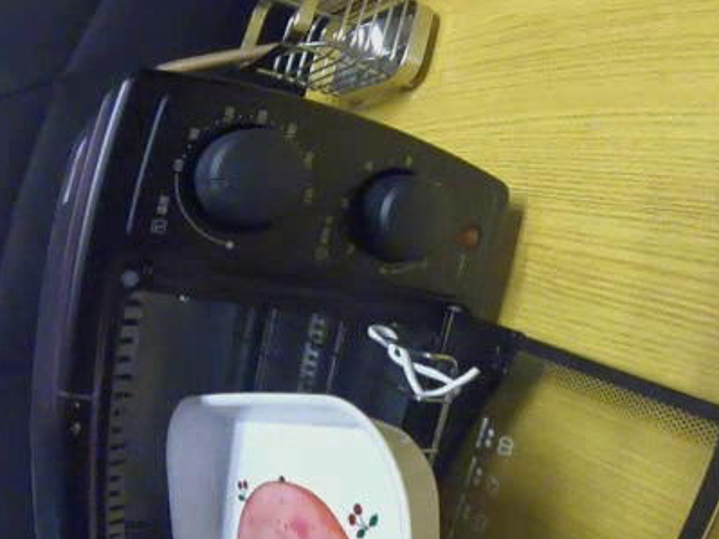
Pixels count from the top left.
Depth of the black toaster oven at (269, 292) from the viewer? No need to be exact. 0.21 m.
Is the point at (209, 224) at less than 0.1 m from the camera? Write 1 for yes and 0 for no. 0
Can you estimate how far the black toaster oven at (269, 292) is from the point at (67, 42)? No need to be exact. 0.54 m.
